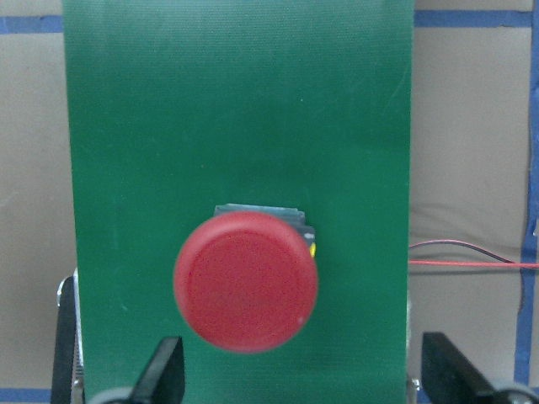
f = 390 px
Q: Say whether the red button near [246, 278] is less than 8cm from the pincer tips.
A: yes
